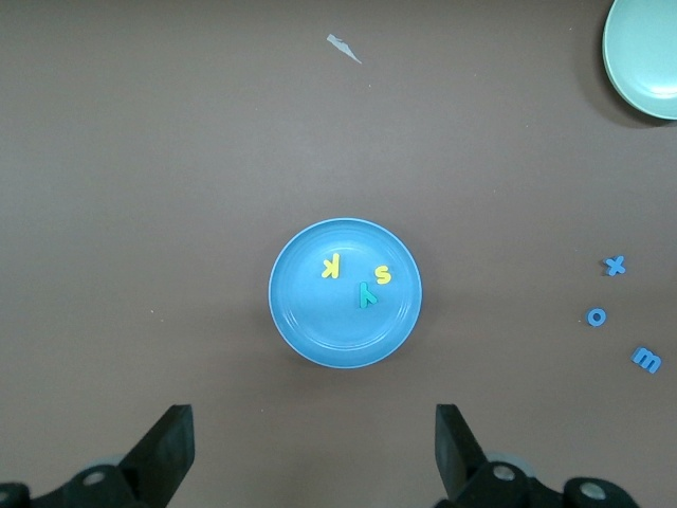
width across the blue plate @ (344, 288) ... 7.7 inches
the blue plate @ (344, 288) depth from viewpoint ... 21.5 inches
